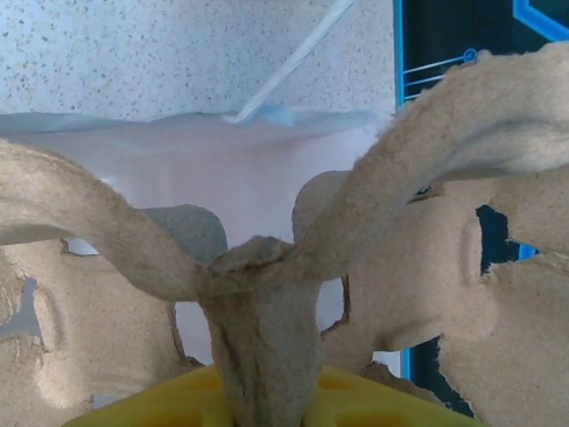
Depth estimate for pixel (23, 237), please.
Approximately 3.0 inches.
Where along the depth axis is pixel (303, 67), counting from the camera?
Approximately 20.4 inches.
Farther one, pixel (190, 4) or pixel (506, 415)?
Pixel (190, 4).
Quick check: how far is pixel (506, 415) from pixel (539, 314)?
Approximately 1.0 inches.
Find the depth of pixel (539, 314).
Approximately 4.5 inches.
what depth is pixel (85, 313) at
Approximately 3.8 inches.
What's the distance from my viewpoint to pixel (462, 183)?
Approximately 4.1 inches.
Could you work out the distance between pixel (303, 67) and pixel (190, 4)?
Approximately 5.9 inches.
